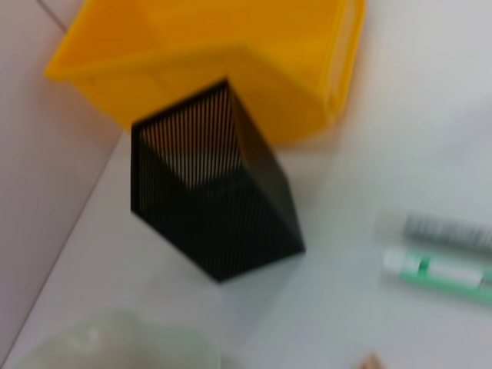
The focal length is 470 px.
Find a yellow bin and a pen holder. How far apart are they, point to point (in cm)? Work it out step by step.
Yellow bin: pixel (231, 62), depth ≈ 29.1 cm
Pen holder: pixel (208, 192), depth ≈ 24.7 cm
Difference across the image ≈ 8.1 cm
Depth difference = 29.1 − 24.7 = 4.4 cm
Total distance = √(difference across the image² + depth difference²) = √(8.1² + 4.4²) = 9.2 cm
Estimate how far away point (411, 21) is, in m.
0.364
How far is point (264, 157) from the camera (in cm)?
28.7
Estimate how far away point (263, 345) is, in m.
0.297
